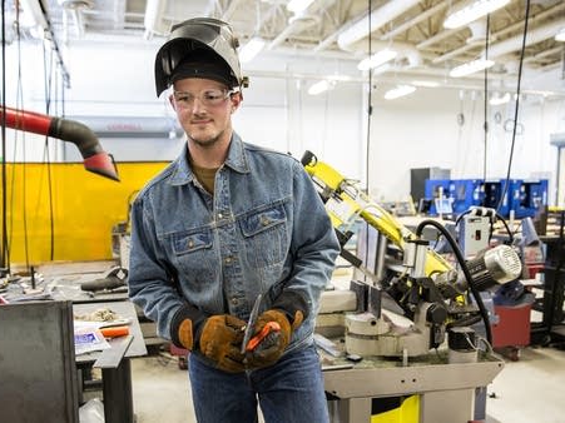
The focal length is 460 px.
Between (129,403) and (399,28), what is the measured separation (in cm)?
673

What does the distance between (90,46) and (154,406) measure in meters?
6.69

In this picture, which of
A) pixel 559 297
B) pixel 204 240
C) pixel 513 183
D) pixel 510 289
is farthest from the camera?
pixel 513 183

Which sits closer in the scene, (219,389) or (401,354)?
(219,389)

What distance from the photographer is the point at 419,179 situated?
9.44 meters

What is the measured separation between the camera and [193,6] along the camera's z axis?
6.65m

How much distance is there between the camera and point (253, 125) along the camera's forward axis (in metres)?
8.73

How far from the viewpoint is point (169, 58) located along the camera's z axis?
117 cm

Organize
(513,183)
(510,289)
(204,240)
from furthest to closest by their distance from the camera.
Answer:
1. (513,183)
2. (510,289)
3. (204,240)

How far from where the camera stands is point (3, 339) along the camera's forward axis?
89cm

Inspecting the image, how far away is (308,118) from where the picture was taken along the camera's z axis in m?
9.11

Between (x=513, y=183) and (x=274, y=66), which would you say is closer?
(x=513, y=183)

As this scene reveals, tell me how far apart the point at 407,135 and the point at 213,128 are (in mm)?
9332

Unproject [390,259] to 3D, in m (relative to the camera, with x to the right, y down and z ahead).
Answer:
(0.49, 0.22, 2.10)

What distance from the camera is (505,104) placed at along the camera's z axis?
1048cm

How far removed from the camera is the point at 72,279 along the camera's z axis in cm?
282

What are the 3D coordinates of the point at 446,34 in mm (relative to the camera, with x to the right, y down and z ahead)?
(2579, -2786, 7233)

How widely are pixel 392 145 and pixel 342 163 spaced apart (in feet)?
4.20

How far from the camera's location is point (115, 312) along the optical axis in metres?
1.94

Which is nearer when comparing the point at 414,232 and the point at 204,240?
the point at 204,240

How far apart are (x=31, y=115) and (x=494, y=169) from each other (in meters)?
10.3

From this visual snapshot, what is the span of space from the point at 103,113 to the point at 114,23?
1.47 m

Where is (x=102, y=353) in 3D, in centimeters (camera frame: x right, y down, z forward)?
(-55, 43, 140)
